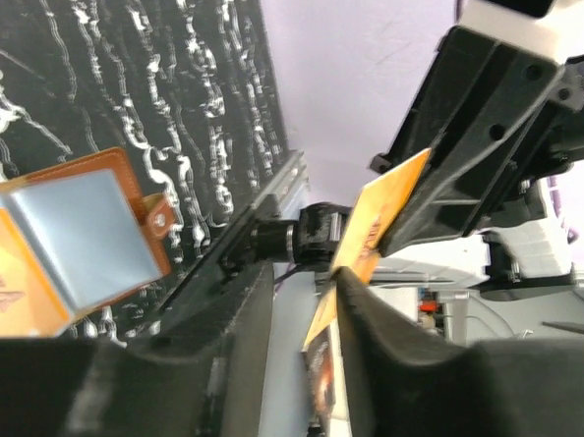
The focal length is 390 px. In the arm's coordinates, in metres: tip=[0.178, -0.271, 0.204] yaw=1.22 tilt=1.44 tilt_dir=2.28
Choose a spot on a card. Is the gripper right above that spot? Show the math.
Card: pixel (379, 220)
Going straight down, the gripper lands: left of the picture
Offset right in the picture ≈ 0.014 m
Offset up in the picture ≈ 0.021 m
Picture right, in the arm's axes = (cos(yaw), sin(yaw)) = (cos(1.22), sin(1.22)) = (0.344, 0.939)
Picture up, in the arm's axes = (-sin(yaw), cos(yaw)) = (-0.939, 0.344)
Move = offset right × picture right + offset up × picture up = 0.014 × (0.344, 0.939) + 0.021 × (-0.939, 0.344) = (-0.015, 0.020) m
Goal = tip + move = (0.178, -0.271) + (-0.015, 0.020) = (0.163, -0.251) m
Length of the move = √((-0.015)² + 0.020²) = 0.025 m
Lined up (within 0.02 m)? 0.025 ≥ 0.02, so no
